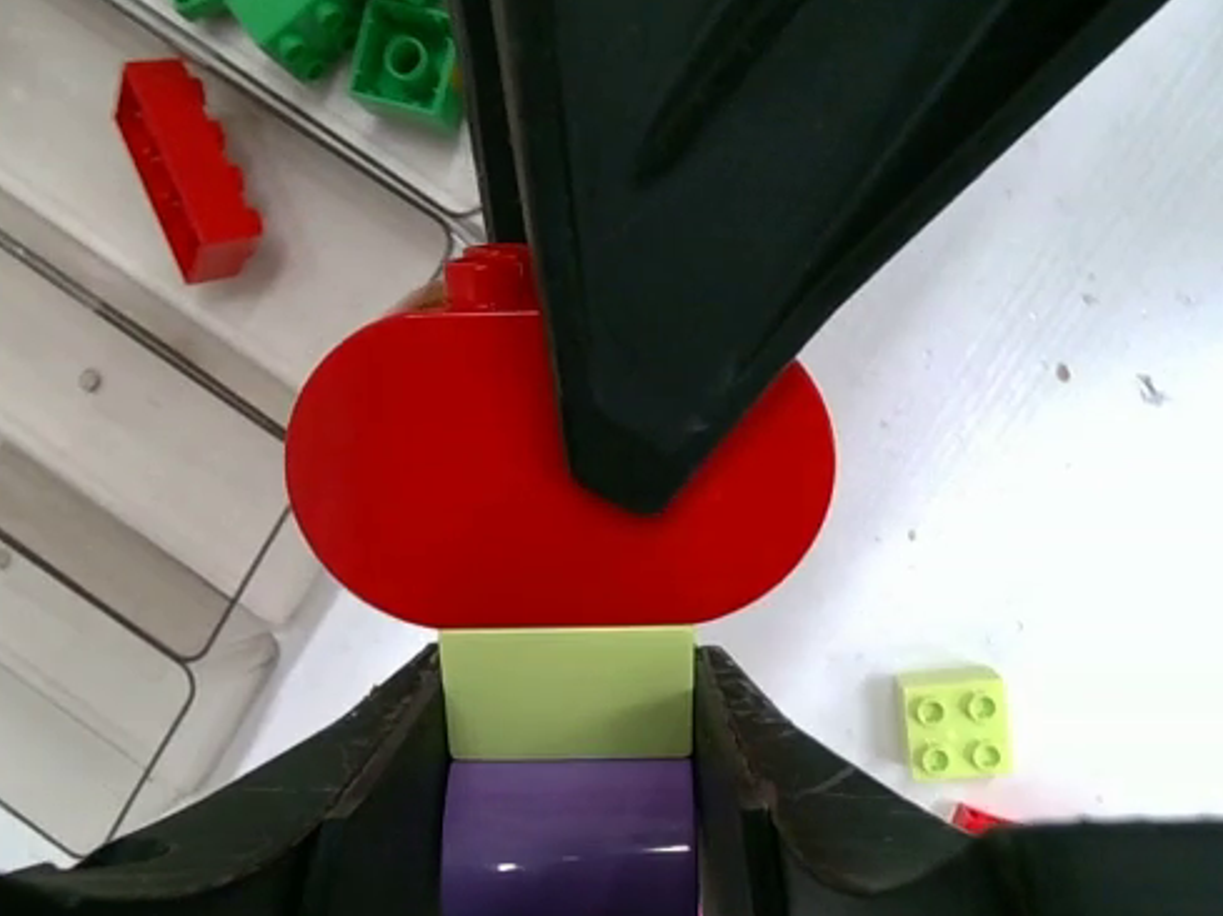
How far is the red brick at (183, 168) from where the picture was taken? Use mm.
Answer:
313
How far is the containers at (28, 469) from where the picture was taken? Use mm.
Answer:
365
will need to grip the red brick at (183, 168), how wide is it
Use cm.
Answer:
3.1
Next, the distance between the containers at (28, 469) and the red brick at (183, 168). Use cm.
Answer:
13.4
